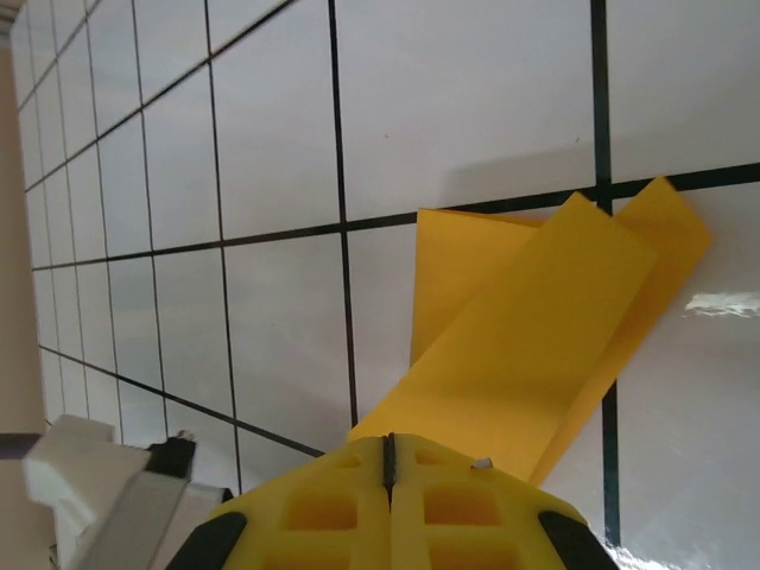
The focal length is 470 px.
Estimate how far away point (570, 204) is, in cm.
11.6
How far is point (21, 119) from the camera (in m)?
0.581
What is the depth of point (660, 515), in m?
0.116
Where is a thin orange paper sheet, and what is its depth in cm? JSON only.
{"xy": [520, 343], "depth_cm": 12.2}
